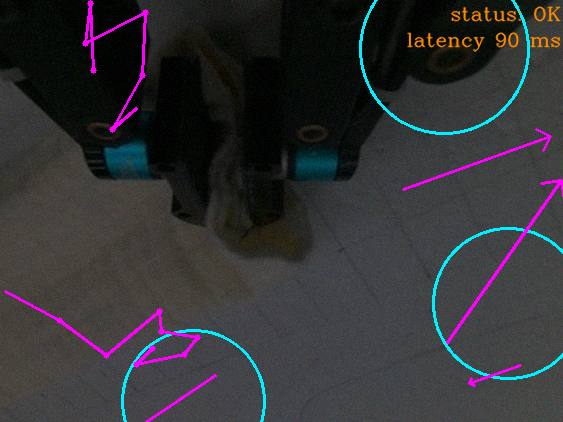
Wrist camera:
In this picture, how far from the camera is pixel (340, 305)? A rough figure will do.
0.14 m.
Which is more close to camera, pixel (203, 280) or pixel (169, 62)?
Pixel (169, 62).
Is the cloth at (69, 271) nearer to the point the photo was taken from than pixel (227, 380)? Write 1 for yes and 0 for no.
1
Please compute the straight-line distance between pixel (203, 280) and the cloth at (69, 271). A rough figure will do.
0.05 m.
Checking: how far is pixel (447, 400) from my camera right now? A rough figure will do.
0.16 m.
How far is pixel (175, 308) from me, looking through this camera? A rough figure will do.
0.12 m.
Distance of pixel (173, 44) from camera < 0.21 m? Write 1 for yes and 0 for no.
1
